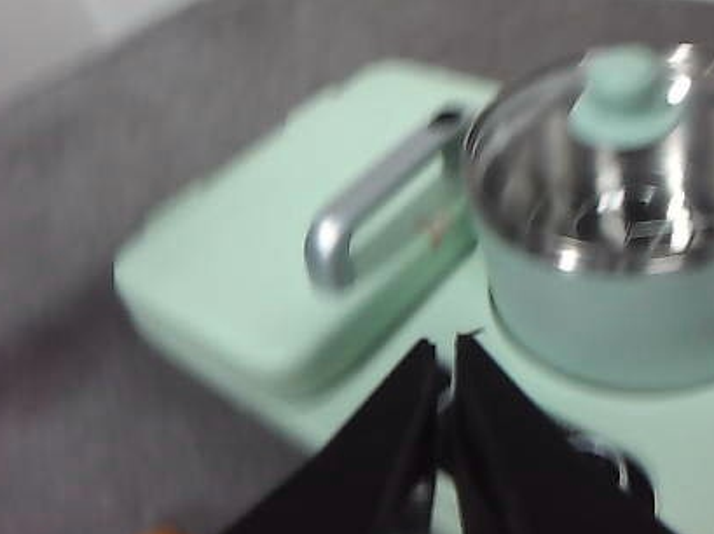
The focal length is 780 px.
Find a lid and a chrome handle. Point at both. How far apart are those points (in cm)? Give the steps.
Lid: at (569, 159), depth: about 41.9 cm
Chrome handle: at (336, 222), depth: about 39.3 cm
Difference across the image: about 12.5 cm
Depth difference = 41.9 - 39.3 = 2.6 cm
Total distance = sqrt(difference across the image^2 + depth difference^2) = sqrt(12.5^2 + 2.6^2) = 12.8 cm
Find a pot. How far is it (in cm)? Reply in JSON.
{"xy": [634, 178], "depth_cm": 41.4}
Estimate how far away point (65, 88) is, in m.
0.862
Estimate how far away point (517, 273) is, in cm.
34.9
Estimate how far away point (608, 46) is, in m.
0.725
